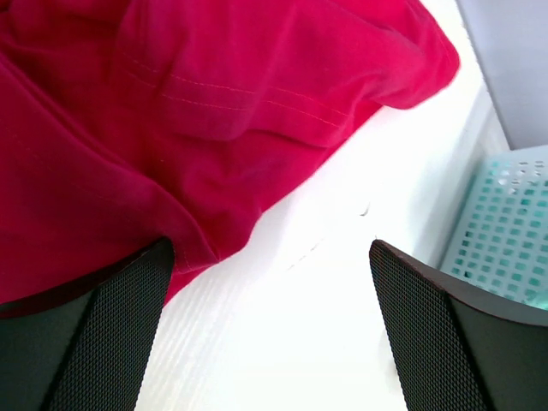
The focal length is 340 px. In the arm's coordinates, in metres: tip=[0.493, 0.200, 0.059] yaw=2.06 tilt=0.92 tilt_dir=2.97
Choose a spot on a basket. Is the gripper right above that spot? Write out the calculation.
Basket: pixel (497, 252)
Going straight down, the gripper lands at: (222, 226)
Gap right in the picture ≈ 0.269 m
Gap up in the picture ≈ -0.058 m
Picture right, in the arm's axes = (cos(yaw), sin(yaw)) = (cos(2.06), sin(2.06)) = (-0.470, 0.883)
Picture up, in the arm's axes = (-sin(yaw), cos(yaw)) = (-0.883, -0.470)
Move = gap right × picture right + gap up × picture up = 0.269 × (-0.470, 0.883) + (-0.058) × (-0.883, -0.470) = (-0.075, 0.265) m
Goal = tip + move = (0.493, 0.200) + (-0.075, 0.265) = (0.418, 0.465) m
Distance to move = √((-0.075)² + 0.265²) = 0.275 m
Lined up (within 0.02 m)? 0.275 ≥ 0.02, so no
